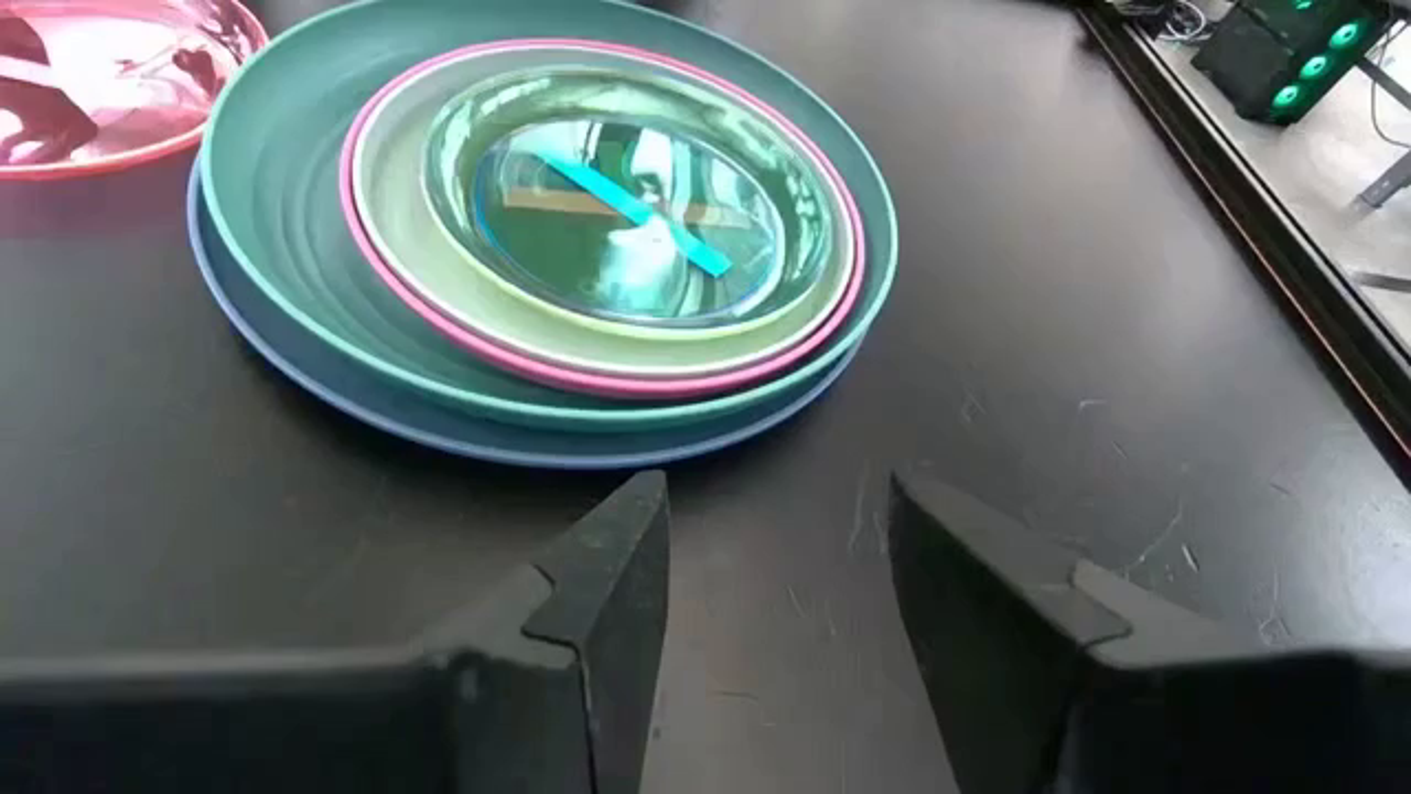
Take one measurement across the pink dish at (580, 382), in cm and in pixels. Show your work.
Actual size ~ 17.9 cm
Edge pixels: (344, 145), (859, 292)
Size in pixels = sqrt((859 - 344)**2 + (292 - 145)**2) = 536 px
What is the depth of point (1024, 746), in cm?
7.0
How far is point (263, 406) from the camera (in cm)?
22.0
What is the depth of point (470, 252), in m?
0.23
